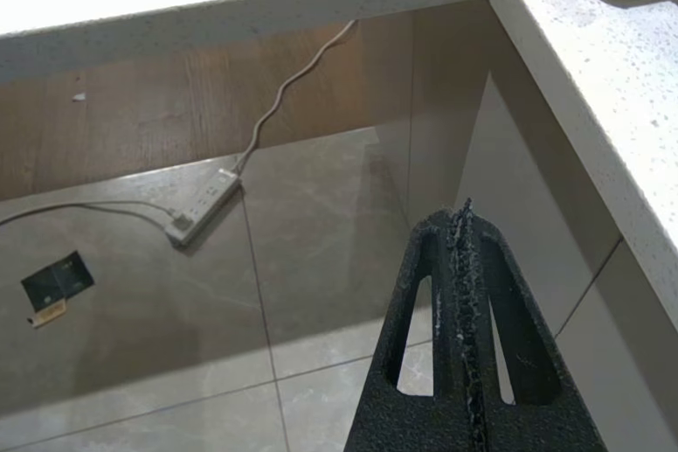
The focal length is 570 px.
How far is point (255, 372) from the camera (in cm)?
112.7
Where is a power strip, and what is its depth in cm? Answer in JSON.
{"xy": [185, 225], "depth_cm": 126.2}
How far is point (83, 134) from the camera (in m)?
1.418
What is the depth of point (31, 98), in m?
1.485
